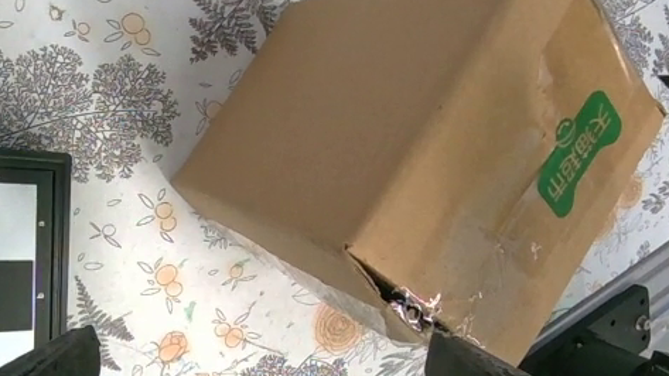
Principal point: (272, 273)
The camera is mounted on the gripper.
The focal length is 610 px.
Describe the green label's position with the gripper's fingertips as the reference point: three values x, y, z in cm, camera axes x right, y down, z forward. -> (11.2, -6.7, 5.9)
